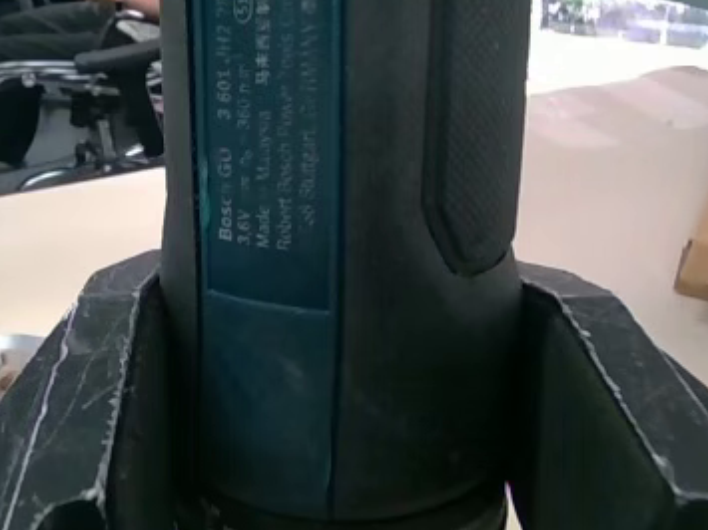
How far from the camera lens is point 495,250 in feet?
0.24

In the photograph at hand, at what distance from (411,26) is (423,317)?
2.6 centimetres

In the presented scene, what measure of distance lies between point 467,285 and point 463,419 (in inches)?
0.55

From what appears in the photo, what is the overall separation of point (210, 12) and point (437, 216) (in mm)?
26

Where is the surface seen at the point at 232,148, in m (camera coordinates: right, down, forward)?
(-0.011, -0.010, 0.067)

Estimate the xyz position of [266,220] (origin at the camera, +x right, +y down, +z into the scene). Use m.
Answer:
(-0.008, -0.004, 0.068)

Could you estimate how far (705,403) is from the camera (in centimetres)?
6.7

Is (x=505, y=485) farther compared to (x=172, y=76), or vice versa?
(x=505, y=485)

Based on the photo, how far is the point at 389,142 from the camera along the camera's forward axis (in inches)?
2.55

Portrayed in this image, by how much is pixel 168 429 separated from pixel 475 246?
0.04m

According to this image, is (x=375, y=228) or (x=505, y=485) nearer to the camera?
(x=375, y=228)

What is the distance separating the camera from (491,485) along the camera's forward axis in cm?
8.5

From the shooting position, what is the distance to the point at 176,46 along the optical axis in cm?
6.7

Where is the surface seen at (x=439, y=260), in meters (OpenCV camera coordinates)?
(0.007, -0.001, 0.070)

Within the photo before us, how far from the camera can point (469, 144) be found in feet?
0.22

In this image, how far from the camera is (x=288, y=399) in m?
0.07

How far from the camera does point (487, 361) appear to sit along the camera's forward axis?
0.08 meters

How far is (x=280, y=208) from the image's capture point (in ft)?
0.22

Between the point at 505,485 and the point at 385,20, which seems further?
the point at 505,485

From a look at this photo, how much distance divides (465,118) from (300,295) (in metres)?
0.02
